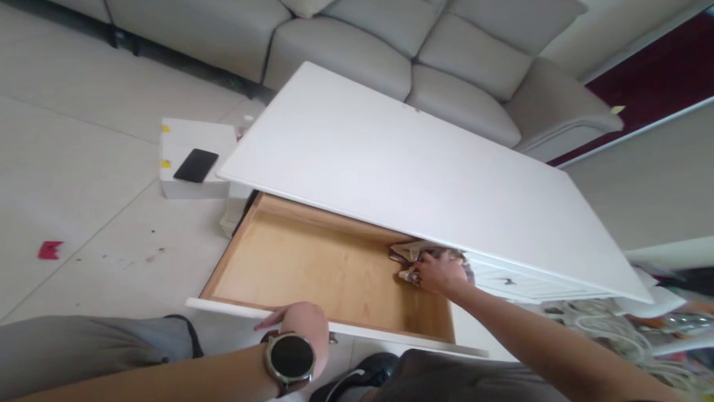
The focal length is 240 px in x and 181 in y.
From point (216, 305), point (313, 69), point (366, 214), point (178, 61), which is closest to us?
point (216, 305)

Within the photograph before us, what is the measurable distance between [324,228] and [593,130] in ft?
4.21

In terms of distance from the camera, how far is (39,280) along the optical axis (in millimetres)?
450

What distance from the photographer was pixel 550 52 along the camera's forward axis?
57.14 inches

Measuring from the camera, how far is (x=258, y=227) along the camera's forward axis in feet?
1.73

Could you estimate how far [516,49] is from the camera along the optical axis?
1.47 m

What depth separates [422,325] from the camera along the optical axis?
58.1cm

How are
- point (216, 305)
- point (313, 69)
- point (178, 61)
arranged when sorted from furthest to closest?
point (178, 61) > point (313, 69) > point (216, 305)

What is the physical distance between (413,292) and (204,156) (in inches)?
30.78

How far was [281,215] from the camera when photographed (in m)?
0.56

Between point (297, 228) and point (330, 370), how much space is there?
1.850 ft

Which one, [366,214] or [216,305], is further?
[366,214]

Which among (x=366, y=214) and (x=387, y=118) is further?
(x=387, y=118)

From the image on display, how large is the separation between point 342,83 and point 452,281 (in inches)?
30.69

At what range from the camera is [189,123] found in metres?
0.78

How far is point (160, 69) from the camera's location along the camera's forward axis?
1.00 m

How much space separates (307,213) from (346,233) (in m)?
0.12

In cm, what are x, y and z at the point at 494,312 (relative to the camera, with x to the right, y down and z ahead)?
(19.7, 21.4, 36.6)

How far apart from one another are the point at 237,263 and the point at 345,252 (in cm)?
25.6

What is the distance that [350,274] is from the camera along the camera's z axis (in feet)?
1.90

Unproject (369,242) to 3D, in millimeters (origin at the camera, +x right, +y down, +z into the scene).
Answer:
(30, 146, 637)

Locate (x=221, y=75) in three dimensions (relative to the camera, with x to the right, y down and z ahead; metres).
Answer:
(-0.635, -0.771, 1.140)

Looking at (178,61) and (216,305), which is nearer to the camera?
(216,305)
